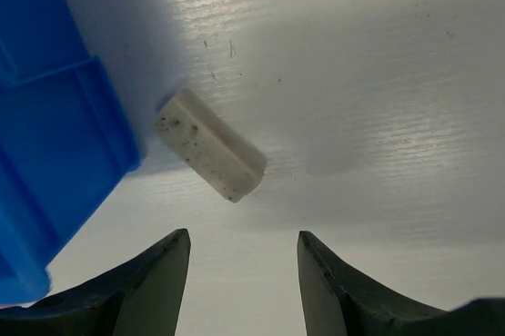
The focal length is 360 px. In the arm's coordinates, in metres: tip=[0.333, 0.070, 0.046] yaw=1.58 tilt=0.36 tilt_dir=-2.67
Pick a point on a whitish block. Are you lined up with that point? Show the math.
Whitish block: at (227, 163)
Where the gripper would land: (256, 194)
Offset right in the picture ≈ -0.011 m
Offset up in the picture ≈ 0.022 m
Picture right, in the arm's axes = (cos(yaw), sin(yaw)) = (cos(1.58), sin(1.58)) = (-0.009, 1.000)
Picture up, in the arm's axes = (-sin(yaw), cos(yaw)) = (-1.000, -0.009)
Move = offset right × picture right + offset up × picture up = -0.011 × (-0.009, 1.000) + 0.022 × (-1.000, -0.009) = (-0.022, -0.011) m
Goal = tip + move = (0.333, 0.070) + (-0.022, -0.011) = (0.311, 0.059) m
Length of the move = √((-0.022)² + (-0.011)²) = 0.025 m
Lined up (within 0.02 m)? 0.025 ≥ 0.02, so no
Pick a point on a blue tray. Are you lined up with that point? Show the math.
Blue tray: at (45, 145)
Where the gripper would land: (256, 194)
Offset right in the picture ≈ -0.060 m
Offset up in the picture ≈ 0.048 m
Picture right, in the arm's axes = (cos(yaw), sin(yaw)) = (cos(1.58), sin(1.58)) = (-0.009, 1.000)
Picture up, in the arm's axes = (-sin(yaw), cos(yaw)) = (-1.000, -0.009)
Move = offset right × picture right + offset up × picture up = -0.060 × (-0.009, 1.000) + 0.048 × (-1.000, -0.009) = (-0.047, -0.060) m
Goal = tip + move = (0.333, 0.070) + (-0.047, -0.060) = (0.286, 0.010) m
Length of the move = √((-0.047)² + (-0.060)²) = 0.076 m
Lined up (within 0.02 m)? 0.076 ≥ 0.02, so no
